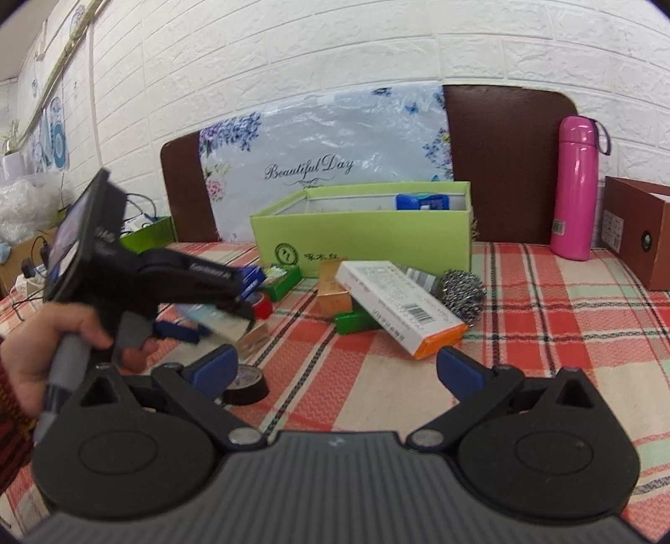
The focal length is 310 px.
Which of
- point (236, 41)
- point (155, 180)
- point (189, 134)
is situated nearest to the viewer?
point (236, 41)

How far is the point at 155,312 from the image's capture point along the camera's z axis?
8.13 inches

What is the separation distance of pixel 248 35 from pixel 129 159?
20.37 inches

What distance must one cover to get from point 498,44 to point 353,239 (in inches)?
15.07

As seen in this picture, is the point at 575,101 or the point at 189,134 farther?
the point at 189,134

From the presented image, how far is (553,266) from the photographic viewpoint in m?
0.327

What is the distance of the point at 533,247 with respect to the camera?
1.285 ft

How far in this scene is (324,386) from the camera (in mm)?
236

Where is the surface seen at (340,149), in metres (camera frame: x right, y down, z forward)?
(0.007, -0.197, 0.479)

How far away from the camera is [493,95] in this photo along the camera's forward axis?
358mm

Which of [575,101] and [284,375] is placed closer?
[284,375]

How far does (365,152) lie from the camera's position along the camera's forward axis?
46.6cm

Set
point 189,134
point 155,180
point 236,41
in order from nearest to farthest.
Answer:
point 236,41 → point 189,134 → point 155,180

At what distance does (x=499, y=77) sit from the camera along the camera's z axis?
0.356 meters

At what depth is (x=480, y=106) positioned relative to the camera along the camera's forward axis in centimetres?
37.2

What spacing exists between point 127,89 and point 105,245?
2.654 ft

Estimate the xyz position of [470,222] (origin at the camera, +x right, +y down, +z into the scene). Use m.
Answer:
(0.139, -0.050, 0.299)

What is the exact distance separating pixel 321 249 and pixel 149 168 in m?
0.629

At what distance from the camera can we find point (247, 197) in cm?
58.4

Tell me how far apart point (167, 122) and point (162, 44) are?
0.722 feet

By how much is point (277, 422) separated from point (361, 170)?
39.6 cm

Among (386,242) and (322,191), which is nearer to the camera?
(386,242)

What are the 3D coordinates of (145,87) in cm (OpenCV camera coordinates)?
(-49.9, -48.1, 59.6)
